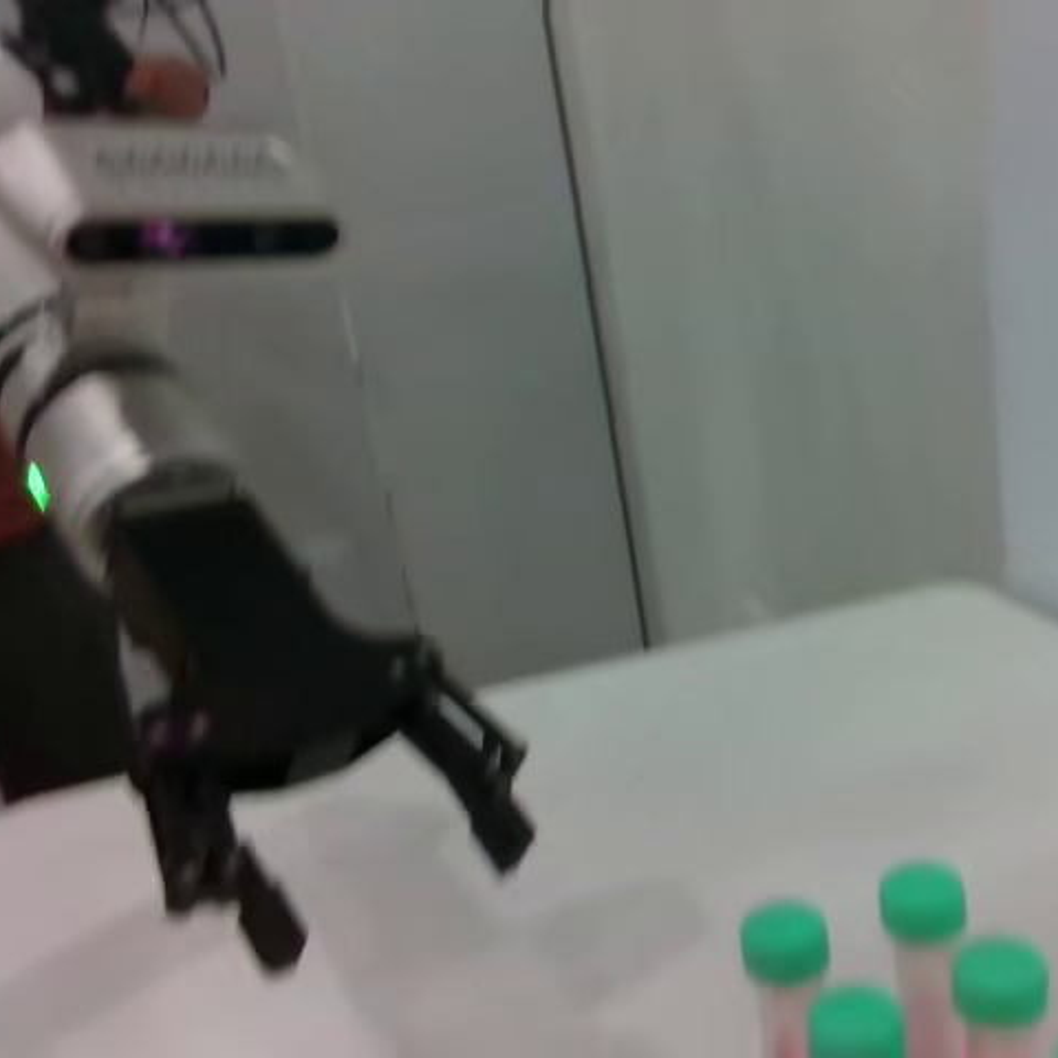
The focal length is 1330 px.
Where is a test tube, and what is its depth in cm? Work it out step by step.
Location: (783, 935)
Edges: (752, 979), (823, 979)
Apparent size = 823 − 752 = 71 px
True size ≈ 1.7 cm
Depth = focal length × true size ÷ apparent size = 1330 × 1.7 ÷ 71 = 31.8 cm
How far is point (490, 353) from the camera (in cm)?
253.3
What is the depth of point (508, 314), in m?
2.522
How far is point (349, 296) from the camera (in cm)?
242.6
